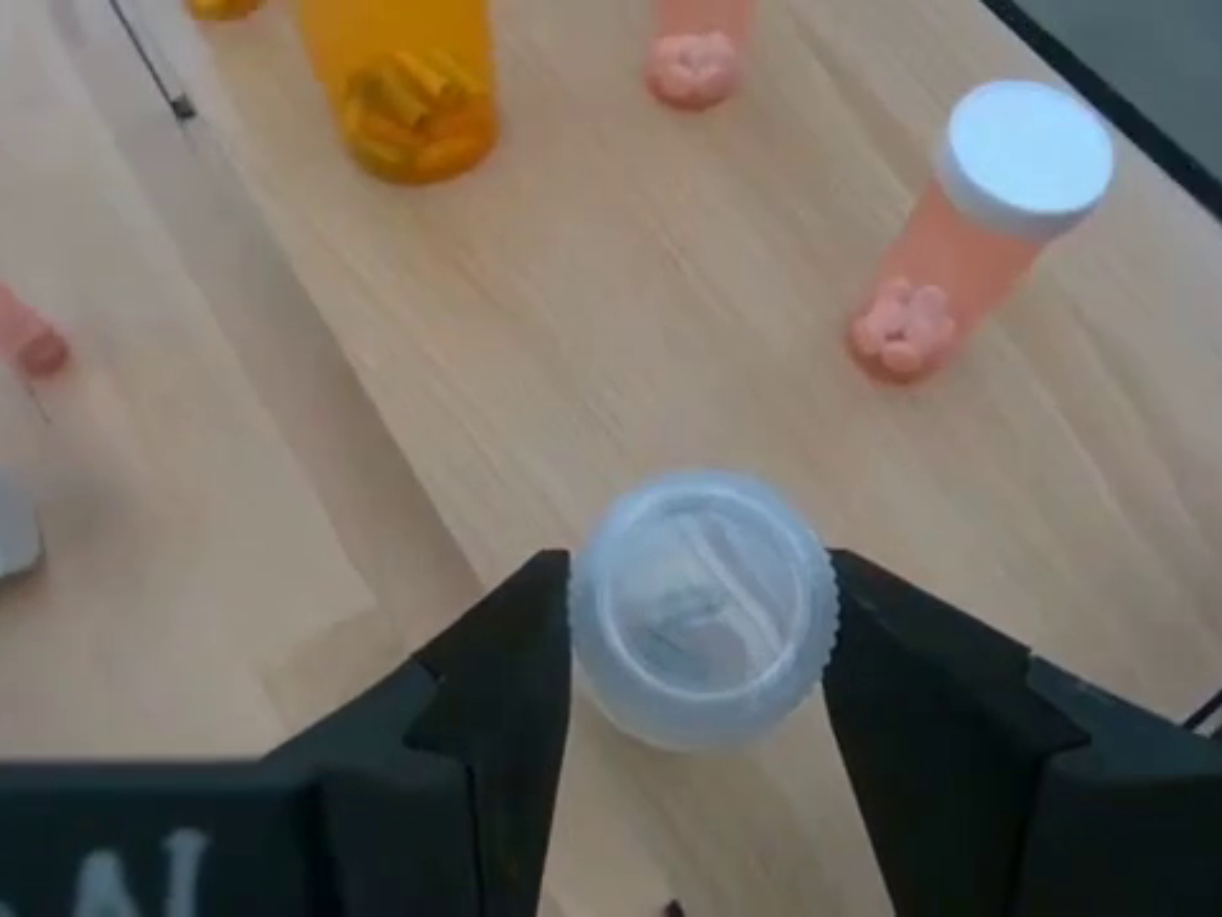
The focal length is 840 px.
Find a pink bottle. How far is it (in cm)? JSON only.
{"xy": [1027, 156], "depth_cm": 13.1}
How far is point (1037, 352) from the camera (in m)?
0.186
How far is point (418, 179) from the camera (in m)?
0.194
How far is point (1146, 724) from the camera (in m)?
0.065
